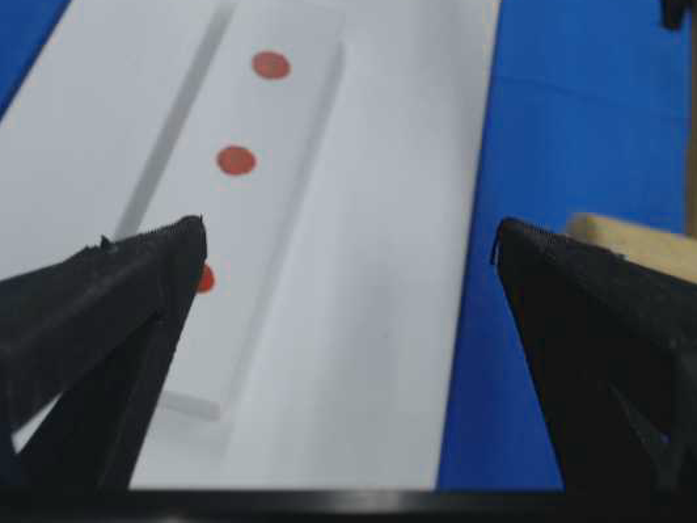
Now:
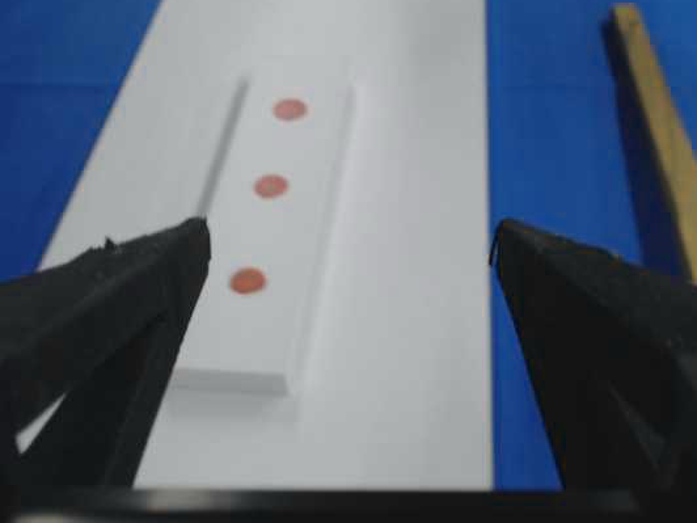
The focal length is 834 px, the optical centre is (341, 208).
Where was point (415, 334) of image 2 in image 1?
[369, 366]
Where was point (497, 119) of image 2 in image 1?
[493, 116]
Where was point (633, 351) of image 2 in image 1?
on the gripper
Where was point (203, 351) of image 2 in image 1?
hidden
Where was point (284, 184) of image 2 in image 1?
[253, 161]
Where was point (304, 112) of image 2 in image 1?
[286, 71]
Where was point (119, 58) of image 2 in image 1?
out of view
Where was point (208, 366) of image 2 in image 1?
hidden
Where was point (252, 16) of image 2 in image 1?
out of view
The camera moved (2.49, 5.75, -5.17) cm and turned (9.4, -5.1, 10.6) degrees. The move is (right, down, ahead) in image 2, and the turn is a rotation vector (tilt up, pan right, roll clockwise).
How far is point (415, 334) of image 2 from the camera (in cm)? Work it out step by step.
In image 1: (369, 366)
Lens distortion: small
With the camera's turn undone = (369, 366) rotated by (-9.4, 5.1, -10.6) degrees = (490, 499)
Disparity in y = 499 − 334 = 165 px
Pixels from centre = 499 − 208 = 291 px
Depth = (focal length × move down − pixels from centre × move ahead) ÷ disparity = (834 × 5.75 − 291 × (-5.17)) ÷ 165 = (4795.5 − (-1504.47)) ÷ 165 = 6299.97 ÷ 165 = 38.2 cm
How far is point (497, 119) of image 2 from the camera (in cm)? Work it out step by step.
In image 1: (493, 116)
Lens distortion: small
With the camera's turn undone = (493, 116) rotated by (-9.4, 5.1, -10.6) degrees = (562, 218)
Disparity in y = 218 − 119 = 99 px
Pixels from centre = 218 − 208 = 10 px
Depth = (focal length × move down − pixels from centre × move ahead) ÷ disparity = (834 × 5.75 − 10 × (-5.17)) ÷ 99 = (4795.5 − (-51.7)) ÷ 99 = 4847.2 ÷ 99 = 49.0 cm
